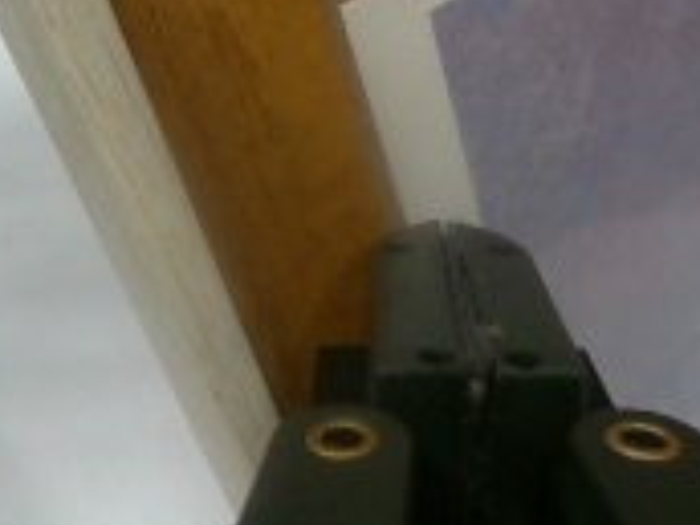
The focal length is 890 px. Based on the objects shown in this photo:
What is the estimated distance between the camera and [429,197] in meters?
0.123

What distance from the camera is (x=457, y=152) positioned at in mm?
123

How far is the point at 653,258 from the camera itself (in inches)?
6.62

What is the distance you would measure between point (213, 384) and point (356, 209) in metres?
0.026

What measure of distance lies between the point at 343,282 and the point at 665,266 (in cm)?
9.0

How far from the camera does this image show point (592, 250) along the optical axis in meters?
0.159

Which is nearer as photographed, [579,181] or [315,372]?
[315,372]

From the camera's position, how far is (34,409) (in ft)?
0.758

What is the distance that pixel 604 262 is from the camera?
0.531ft

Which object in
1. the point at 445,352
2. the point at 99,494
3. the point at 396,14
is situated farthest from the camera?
the point at 99,494

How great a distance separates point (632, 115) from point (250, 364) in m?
0.086

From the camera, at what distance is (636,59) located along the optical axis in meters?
0.144

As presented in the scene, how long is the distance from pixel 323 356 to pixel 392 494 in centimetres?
3.3

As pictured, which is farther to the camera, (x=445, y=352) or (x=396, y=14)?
(x=396, y=14)

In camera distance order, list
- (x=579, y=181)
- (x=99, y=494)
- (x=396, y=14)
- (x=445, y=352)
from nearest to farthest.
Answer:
(x=445, y=352), (x=396, y=14), (x=579, y=181), (x=99, y=494)

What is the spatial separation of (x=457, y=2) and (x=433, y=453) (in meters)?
0.060

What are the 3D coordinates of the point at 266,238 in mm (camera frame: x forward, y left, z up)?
(95, 9, 3)

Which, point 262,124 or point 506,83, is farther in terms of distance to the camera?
point 506,83

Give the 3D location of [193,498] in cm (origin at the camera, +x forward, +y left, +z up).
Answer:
(21.5, 3.8, -5.7)

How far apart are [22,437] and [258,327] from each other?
153 mm

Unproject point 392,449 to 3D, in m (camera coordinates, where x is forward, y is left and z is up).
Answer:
(0.071, -0.003, -0.015)

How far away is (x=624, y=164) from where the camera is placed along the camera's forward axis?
154 mm

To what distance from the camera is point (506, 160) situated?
0.432 ft
